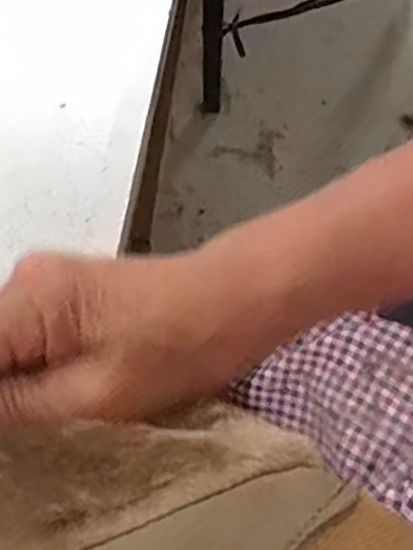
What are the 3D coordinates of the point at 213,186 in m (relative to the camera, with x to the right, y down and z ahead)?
(0.011, -0.146, 1.151)

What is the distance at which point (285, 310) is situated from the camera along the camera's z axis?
0.260m

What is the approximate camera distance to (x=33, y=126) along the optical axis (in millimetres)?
406

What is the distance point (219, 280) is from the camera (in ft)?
0.828

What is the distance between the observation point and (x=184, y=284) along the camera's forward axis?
24.8 centimetres

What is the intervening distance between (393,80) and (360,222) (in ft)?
3.450

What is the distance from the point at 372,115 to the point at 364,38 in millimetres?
141

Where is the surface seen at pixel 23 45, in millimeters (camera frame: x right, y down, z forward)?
(-117, -146, 431)

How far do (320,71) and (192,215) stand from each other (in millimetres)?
348

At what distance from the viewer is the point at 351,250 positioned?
0.885 ft

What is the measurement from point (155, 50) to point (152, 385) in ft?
0.825

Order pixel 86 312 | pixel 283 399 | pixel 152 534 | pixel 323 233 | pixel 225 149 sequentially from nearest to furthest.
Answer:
pixel 152 534 < pixel 86 312 < pixel 323 233 < pixel 283 399 < pixel 225 149

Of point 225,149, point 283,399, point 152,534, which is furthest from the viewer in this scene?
point 225,149

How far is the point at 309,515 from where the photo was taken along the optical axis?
16.9 centimetres

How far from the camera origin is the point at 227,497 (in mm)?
163

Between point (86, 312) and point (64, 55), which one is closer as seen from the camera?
point (86, 312)

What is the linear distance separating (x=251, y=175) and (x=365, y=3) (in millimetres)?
397

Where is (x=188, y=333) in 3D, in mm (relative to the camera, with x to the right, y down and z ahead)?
(-6, 20, 242)

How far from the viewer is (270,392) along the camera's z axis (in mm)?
550

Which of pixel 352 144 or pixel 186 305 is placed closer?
pixel 186 305

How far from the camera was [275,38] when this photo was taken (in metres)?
1.194

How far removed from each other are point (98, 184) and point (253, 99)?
0.870m
